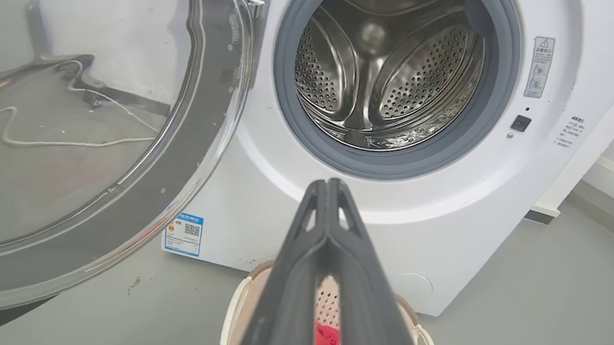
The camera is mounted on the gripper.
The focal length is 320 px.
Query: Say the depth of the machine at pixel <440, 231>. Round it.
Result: 56 centimeters
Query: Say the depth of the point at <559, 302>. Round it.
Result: 87 centimeters
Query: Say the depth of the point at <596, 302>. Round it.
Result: 90 centimeters
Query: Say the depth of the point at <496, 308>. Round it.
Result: 80 centimeters
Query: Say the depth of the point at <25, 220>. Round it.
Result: 27 centimeters
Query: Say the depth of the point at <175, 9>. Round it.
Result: 28 centimeters
